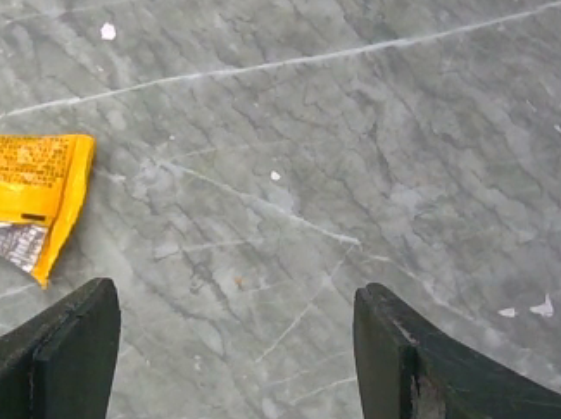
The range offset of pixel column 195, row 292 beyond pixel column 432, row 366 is 19.9 cm.
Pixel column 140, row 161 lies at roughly 29.6 cm from the camera.
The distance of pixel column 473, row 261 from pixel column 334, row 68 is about 10.5 cm.
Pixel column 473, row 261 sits 30.0 cm from the camera.
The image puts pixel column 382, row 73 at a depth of 30.3 cm.
